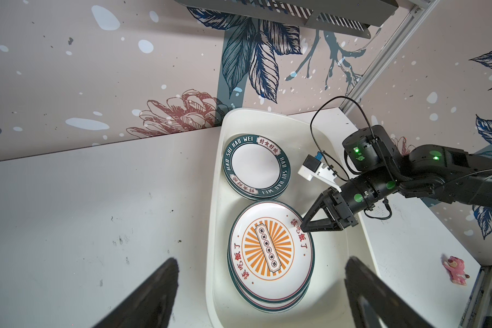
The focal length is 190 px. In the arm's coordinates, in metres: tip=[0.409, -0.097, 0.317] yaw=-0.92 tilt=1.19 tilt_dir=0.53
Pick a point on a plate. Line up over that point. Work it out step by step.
Plate: at (255, 163)
Spot straight below the gripper: (213, 305)
Error right in the picture ≈ 0.073 m
Error up in the picture ≈ 0.290 m
Picture right, in the arm's axes = (cos(yaw), sin(yaw)) = (cos(-0.92), sin(-0.92)) = (0.606, -0.796)
Picture up, in the arm's axes = (-sin(yaw), cos(yaw)) = (0.796, 0.606)
Move = error right × picture right + error up × picture up = 0.073 × (0.606, -0.796) + 0.290 × (0.796, 0.606) = (0.275, 0.118) m
Goal = tip + move = (0.409, -0.097) + (0.275, 0.118) = (0.684, 0.021) m
Length of the move = √(0.275² + 0.118²) = 0.299 m
Lined up already (within 0.02 m)? 0.299 ≥ 0.02, so no
